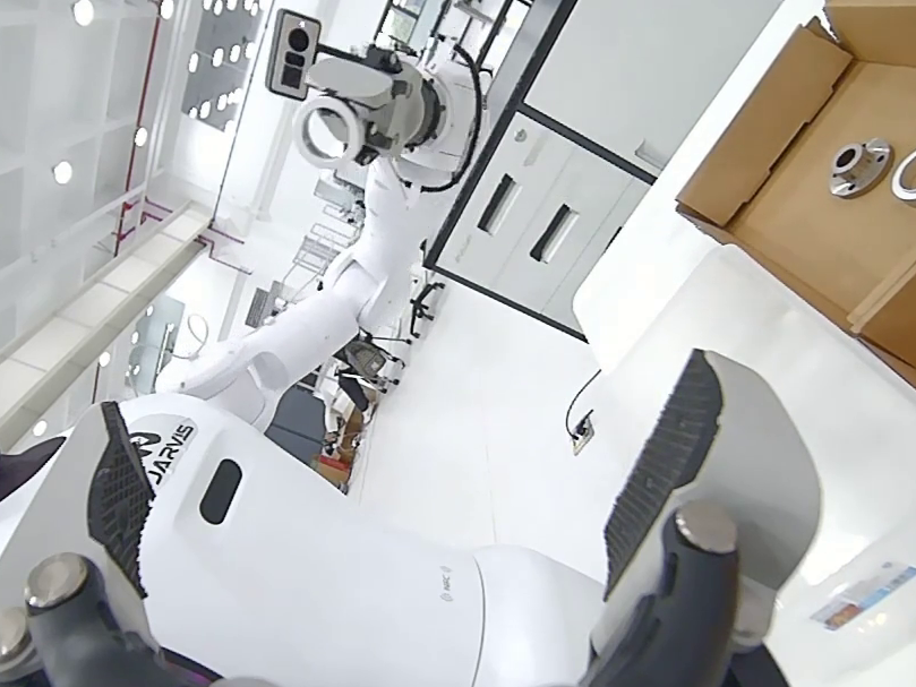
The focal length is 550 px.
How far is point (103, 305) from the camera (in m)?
6.179
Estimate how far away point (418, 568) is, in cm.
50.6
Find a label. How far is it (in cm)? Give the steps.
Position in the image: (862, 594)
Opposite edges: (819, 622), (906, 564)
Span in pixels = √((906 − 819)² + (622 − 564)²) = 105 px
Actual span ≈ 6.8 cm
Distance = focal length × actual span / span in pixels = 550 × 6.8 / 105 = 35.6 cm
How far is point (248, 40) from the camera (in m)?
6.257
